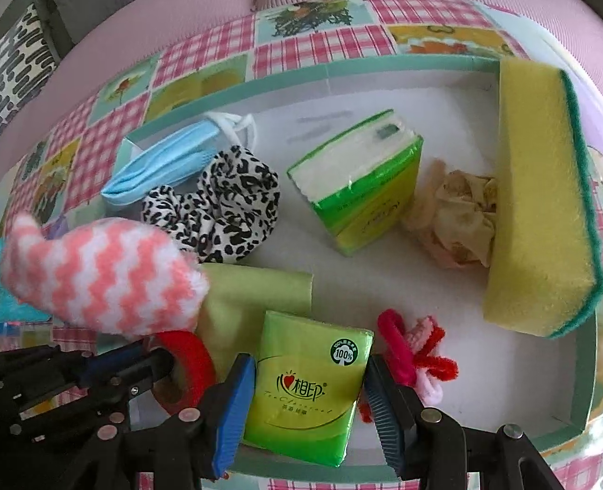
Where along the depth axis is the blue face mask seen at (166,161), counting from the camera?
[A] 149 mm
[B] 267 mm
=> A
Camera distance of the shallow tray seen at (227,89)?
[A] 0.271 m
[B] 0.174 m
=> B
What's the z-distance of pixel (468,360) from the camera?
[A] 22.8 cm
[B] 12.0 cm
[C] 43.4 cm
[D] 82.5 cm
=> B
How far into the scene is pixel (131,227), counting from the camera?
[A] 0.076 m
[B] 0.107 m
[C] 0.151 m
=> B
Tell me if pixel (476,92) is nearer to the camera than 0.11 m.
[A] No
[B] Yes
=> A
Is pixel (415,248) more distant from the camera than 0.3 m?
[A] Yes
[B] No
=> B
